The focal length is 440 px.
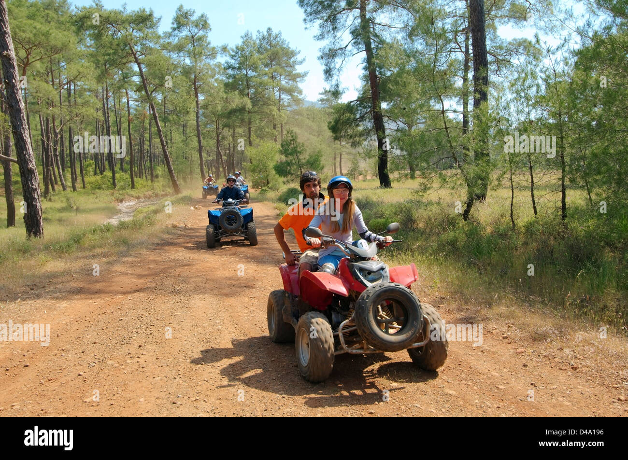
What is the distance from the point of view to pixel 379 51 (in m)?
13.7

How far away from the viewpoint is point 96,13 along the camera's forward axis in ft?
87.1

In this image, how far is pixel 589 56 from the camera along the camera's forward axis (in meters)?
7.69

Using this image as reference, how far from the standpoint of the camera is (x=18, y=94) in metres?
12.6

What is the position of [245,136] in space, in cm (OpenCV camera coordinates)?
(-880, -1207, 5656)

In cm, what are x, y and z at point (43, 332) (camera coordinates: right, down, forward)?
(-350, 133, 568)

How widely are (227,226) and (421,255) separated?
5.19 meters

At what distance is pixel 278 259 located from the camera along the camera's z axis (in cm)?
1044

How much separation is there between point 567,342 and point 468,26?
1272 centimetres

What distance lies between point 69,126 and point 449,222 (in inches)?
1697

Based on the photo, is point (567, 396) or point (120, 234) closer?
point (567, 396)

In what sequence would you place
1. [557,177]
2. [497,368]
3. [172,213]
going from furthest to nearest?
1. [172,213]
2. [557,177]
3. [497,368]

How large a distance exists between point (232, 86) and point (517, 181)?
116ft

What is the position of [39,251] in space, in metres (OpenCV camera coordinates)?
(-6.86, 0.54, 11.00)

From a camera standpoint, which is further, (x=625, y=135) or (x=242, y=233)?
(x=242, y=233)

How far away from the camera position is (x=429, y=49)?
11.5 meters

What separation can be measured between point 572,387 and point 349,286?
225 centimetres

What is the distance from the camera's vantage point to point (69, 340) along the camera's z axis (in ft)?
17.8

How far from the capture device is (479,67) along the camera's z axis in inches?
464

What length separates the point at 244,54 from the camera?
39750mm

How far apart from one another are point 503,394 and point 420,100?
29.6 feet

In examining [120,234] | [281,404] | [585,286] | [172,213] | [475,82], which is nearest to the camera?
[281,404]

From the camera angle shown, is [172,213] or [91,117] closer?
[172,213]
